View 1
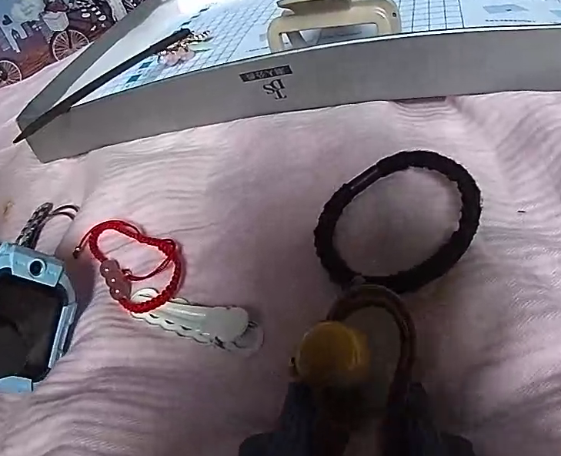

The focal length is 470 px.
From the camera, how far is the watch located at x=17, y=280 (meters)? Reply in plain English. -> Close to 0.158 meters.
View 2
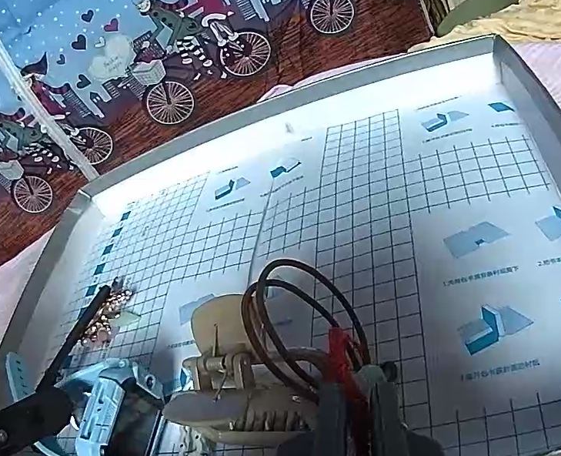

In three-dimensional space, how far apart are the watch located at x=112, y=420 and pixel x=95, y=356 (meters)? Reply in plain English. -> Looks like 0.100 meters.
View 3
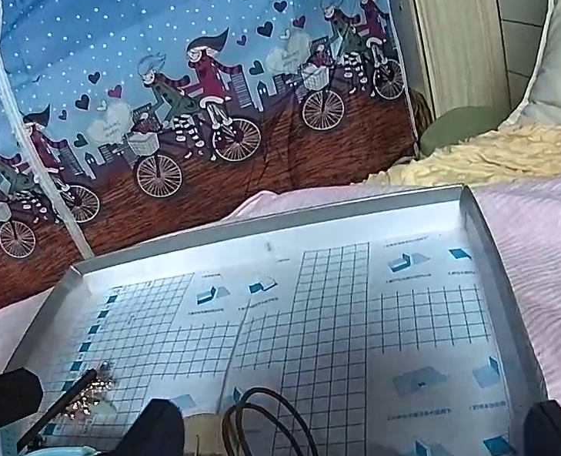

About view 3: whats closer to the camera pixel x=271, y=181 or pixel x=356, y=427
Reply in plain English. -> pixel x=356, y=427
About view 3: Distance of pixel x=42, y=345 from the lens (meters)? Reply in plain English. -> The depth is 0.357 meters.
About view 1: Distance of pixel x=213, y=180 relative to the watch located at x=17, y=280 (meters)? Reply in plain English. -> I get 0.093 meters.
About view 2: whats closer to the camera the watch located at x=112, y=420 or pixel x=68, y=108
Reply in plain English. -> The watch located at x=112, y=420 sits closer.
